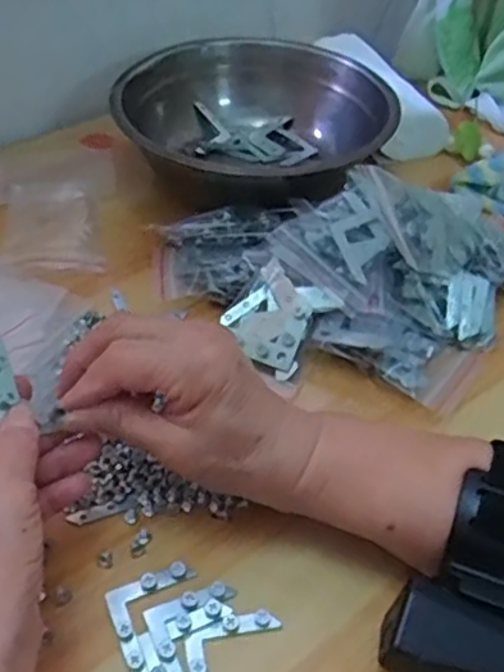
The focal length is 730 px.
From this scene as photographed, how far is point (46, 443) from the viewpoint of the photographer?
32.3cm

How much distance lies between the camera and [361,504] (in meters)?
0.318

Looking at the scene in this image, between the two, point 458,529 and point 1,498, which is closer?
point 1,498

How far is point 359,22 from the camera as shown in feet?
2.406

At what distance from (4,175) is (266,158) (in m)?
0.215

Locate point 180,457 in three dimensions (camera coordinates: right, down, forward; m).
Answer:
(-0.031, 0.053, 0.317)

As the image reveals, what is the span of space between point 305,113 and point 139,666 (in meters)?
0.465

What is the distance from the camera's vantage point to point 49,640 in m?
0.319

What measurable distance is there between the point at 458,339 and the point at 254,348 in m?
0.126

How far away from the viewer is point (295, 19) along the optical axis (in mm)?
713

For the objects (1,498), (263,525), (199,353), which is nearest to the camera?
(1,498)

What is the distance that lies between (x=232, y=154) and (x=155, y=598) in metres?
0.389

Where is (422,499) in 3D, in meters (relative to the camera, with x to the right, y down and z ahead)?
(0.072, 0.069, 0.314)

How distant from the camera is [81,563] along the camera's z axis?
34.4 centimetres

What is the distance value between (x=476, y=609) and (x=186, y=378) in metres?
0.147

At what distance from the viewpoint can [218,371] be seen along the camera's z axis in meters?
0.305

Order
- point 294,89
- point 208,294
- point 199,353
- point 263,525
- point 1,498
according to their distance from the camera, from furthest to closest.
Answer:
point 294,89, point 208,294, point 263,525, point 199,353, point 1,498

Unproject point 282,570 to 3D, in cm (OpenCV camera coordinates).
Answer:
(1.4, 10.8, 34.2)

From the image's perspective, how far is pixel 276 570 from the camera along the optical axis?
34.3cm

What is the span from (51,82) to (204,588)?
456 mm

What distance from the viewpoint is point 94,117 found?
642 millimetres

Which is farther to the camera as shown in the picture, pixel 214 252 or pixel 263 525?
pixel 214 252

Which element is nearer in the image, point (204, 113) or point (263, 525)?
point (263, 525)
